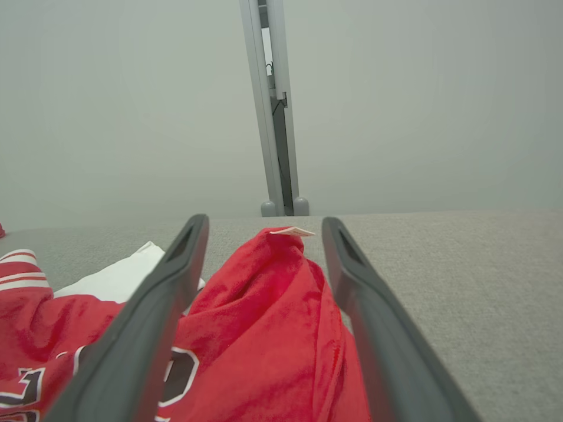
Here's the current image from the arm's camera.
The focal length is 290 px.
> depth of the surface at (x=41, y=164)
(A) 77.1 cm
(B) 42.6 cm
A
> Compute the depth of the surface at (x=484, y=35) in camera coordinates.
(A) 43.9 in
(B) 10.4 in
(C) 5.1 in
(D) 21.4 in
D
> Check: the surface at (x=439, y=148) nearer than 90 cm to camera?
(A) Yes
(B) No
A
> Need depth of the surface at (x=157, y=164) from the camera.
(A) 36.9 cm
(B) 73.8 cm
B
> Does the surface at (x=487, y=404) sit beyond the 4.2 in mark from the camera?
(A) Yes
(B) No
A
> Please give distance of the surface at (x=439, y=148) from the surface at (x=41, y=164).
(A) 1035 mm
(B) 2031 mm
A
